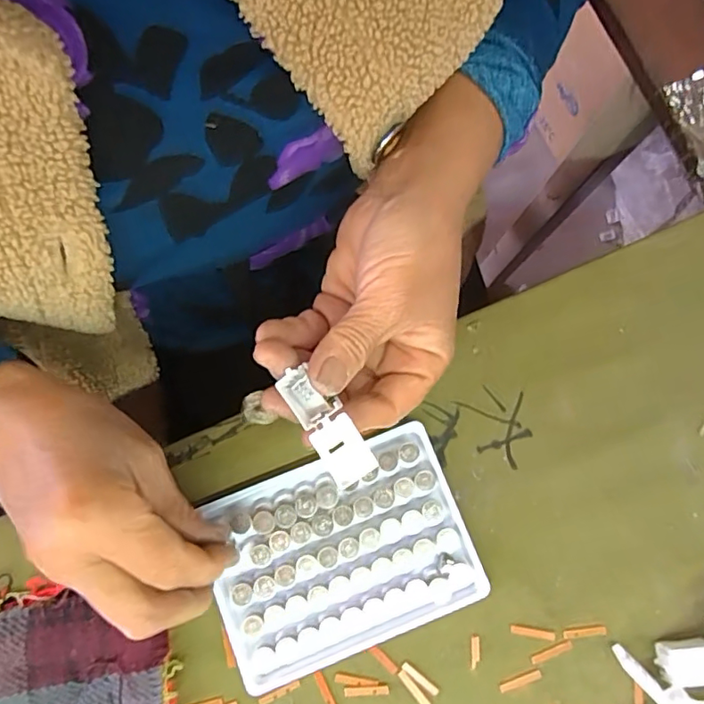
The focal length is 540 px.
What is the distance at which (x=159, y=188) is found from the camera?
10.02 inches

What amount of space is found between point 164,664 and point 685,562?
268 millimetres

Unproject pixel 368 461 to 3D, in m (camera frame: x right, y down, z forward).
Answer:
(0.007, 0.046, 0.226)

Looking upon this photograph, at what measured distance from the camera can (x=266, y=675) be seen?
0.265 m

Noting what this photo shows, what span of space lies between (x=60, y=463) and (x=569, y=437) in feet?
0.803

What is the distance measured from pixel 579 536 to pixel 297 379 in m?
0.172

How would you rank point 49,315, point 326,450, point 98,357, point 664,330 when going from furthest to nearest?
point 98,357 > point 664,330 > point 49,315 > point 326,450

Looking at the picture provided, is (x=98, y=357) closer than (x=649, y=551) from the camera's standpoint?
No

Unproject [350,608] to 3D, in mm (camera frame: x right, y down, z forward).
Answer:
(-1, 127, 266)

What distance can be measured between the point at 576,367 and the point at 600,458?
1.97 inches

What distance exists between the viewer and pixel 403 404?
0.251 meters

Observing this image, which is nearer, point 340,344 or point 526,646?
point 340,344

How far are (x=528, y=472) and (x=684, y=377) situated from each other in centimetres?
10.1

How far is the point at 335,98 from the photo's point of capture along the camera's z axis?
241mm

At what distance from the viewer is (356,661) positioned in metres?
0.269

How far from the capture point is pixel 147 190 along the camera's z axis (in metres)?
0.253

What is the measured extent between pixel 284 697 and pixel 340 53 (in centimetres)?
30.4

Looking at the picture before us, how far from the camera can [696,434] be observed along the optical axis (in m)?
0.292

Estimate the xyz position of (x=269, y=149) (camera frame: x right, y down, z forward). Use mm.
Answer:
(-41, -99, 267)

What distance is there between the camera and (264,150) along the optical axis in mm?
264

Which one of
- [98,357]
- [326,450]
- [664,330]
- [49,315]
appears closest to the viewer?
[326,450]

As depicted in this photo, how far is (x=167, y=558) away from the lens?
0.210 meters

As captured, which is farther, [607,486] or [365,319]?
[607,486]
